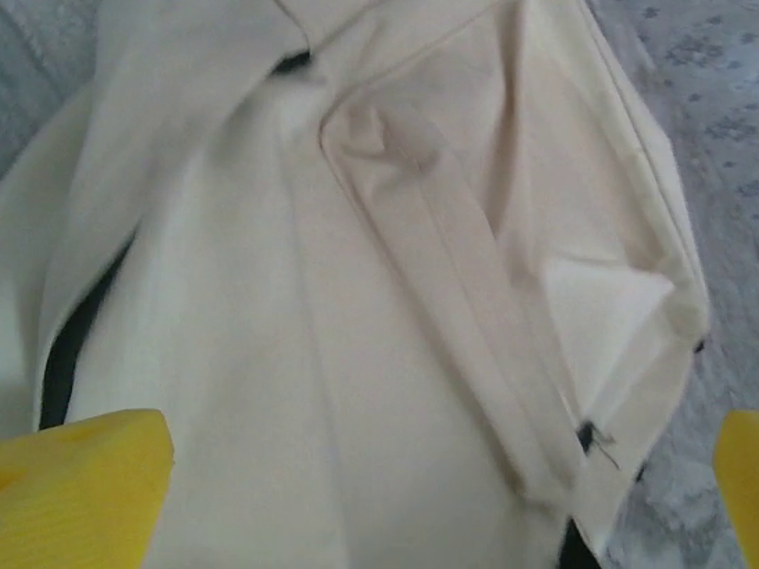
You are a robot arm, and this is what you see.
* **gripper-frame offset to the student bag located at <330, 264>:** 0.04 meters to the left, 0.03 meters down, 0.13 meters forward.
